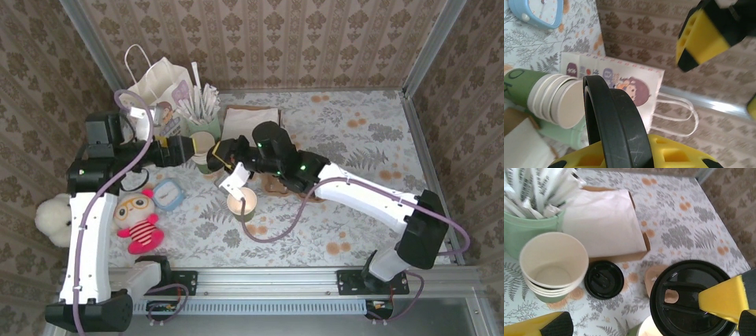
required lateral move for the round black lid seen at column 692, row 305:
right
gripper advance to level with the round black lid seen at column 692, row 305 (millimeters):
63
